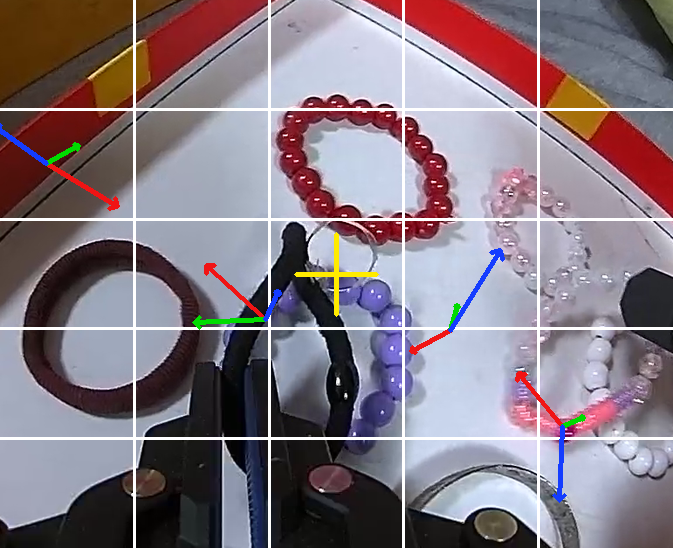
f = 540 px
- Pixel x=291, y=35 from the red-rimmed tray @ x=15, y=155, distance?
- 126 mm
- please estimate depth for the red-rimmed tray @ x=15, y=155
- 126 mm
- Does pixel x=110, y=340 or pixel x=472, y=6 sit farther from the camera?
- pixel x=472, y=6
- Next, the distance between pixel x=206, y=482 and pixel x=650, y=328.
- 124 mm
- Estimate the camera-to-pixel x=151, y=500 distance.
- 72 mm
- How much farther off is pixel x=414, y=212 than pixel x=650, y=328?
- 43 mm
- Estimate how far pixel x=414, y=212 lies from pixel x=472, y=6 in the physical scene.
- 162 mm
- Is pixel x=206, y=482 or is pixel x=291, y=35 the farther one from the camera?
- pixel x=291, y=35
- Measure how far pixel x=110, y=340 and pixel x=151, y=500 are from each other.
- 71 mm
